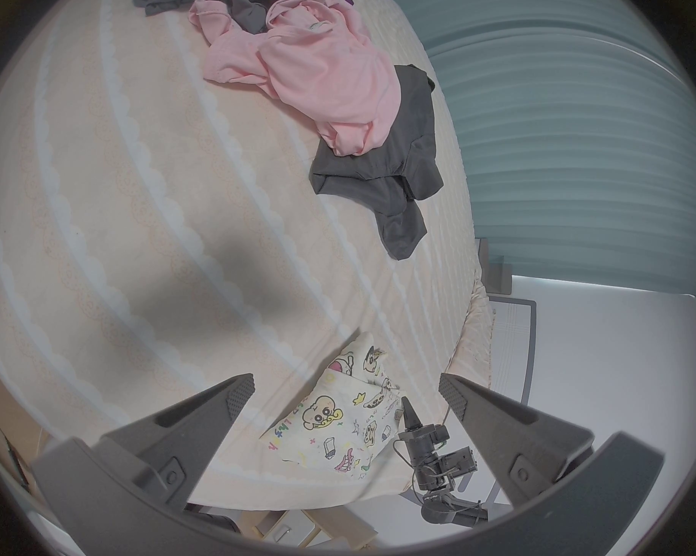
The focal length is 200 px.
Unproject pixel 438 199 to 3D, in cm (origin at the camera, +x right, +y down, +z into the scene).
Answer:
(27.0, -23.6, 54.1)

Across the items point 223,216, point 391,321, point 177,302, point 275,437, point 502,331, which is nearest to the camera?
point 177,302

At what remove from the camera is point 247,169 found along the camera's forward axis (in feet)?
0.533

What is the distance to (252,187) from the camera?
0.554ft

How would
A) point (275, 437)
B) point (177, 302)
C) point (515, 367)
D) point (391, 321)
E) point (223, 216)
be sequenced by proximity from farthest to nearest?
1. point (515, 367)
2. point (391, 321)
3. point (275, 437)
4. point (223, 216)
5. point (177, 302)

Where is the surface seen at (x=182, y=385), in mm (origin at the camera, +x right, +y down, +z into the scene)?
(-145, 93, 125)

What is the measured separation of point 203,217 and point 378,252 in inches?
9.92

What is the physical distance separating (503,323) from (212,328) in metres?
1.597

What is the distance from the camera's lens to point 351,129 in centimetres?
20.0

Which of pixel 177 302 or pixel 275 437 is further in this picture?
pixel 275 437

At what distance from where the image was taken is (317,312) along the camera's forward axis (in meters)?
0.239

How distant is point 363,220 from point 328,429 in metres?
0.288

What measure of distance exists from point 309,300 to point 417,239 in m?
0.244

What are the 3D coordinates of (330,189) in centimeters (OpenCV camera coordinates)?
(-2.2, -10.9, 23.3)

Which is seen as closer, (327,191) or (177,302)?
(177,302)

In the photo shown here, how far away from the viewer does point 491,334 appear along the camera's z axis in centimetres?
112.7

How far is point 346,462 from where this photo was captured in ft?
0.766

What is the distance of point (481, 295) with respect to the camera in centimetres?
101.7

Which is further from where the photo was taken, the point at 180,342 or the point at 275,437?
the point at 275,437

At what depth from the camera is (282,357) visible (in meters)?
0.204

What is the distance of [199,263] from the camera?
141mm

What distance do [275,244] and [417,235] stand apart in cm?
26.9

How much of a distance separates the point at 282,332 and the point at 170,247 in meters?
0.135
